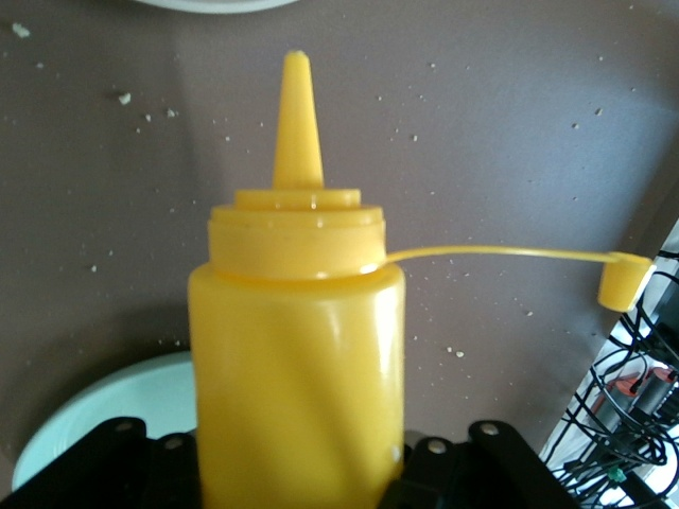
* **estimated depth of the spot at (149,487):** 9.2 cm
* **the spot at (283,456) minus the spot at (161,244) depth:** -13.3 cm
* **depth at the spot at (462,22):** 21.0 cm
